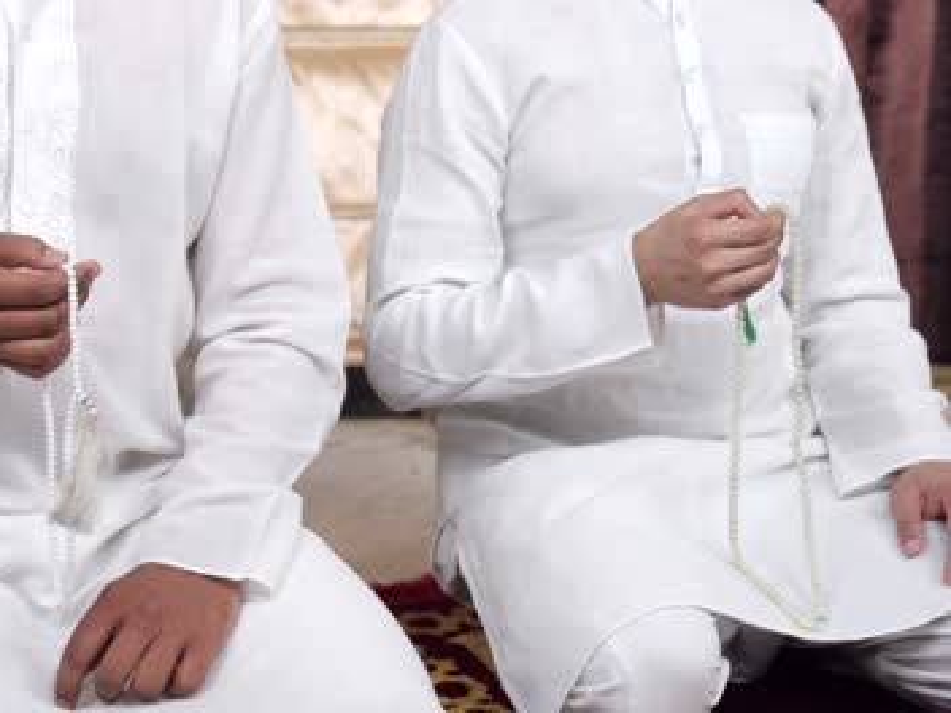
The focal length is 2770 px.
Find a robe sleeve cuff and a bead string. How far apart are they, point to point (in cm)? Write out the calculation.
Robe sleeve cuff: pixel (228, 536), depth: about 207.7 cm
Bead string: pixel (798, 455), depth: about 240.0 cm
Gap in the image plane: about 48.7 cm
Depth gap = 240.0 - 207.7 = 32.3 cm
Distance = sqrt(gap in the image plane^2 + depth gap^2) = sqrt(48.7^2 + 32.3^2) = 58.4 cm
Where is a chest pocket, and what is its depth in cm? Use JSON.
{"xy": [779, 157], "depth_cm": 244.6}
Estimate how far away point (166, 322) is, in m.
2.186
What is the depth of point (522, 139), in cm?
241.0
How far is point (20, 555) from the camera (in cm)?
208.9
